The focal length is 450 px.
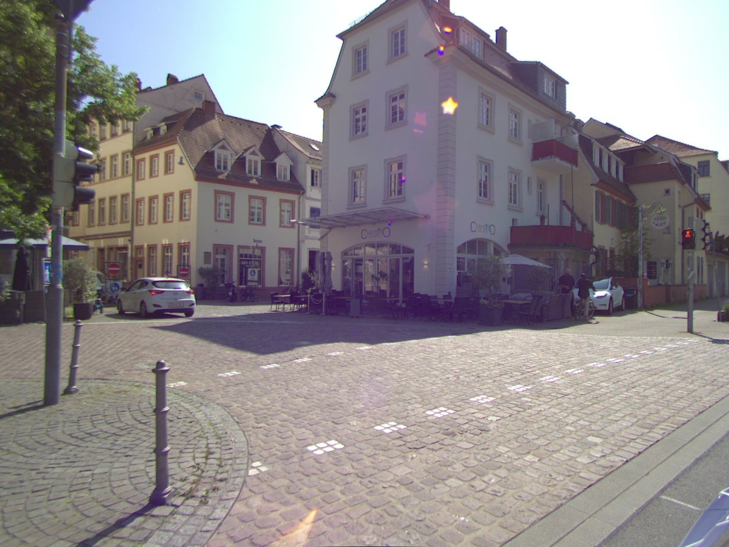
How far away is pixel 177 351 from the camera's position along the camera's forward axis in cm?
869

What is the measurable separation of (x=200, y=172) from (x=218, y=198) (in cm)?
199

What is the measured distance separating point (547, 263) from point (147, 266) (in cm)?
2711

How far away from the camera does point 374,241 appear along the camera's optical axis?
72.5 ft

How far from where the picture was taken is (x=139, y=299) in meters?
16.5

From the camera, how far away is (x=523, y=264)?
22057 mm

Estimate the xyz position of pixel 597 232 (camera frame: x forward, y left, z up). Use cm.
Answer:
(2581, -1340, 229)

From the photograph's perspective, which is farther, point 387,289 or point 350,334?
point 387,289

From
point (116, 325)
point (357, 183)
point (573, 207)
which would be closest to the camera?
point (116, 325)

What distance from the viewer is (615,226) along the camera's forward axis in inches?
1121

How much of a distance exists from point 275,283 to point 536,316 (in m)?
21.5

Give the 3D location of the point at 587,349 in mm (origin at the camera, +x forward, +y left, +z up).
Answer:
(8849, -4399, -1433)

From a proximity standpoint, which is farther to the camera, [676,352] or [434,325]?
[434,325]

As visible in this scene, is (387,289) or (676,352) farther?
(387,289)

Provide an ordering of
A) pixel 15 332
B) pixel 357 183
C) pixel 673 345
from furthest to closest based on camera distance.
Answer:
pixel 357 183, pixel 15 332, pixel 673 345

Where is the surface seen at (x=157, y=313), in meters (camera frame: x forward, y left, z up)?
(18.15, 8.22, -1.55)

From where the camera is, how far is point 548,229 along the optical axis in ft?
69.5

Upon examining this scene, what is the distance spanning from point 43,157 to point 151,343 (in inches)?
258

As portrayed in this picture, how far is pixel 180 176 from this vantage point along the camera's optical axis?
3023 centimetres

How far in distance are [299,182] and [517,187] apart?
17.1 metres

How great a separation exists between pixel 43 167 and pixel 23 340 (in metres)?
4.86

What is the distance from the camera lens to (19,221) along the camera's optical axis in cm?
1439

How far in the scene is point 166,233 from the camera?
31115 millimetres
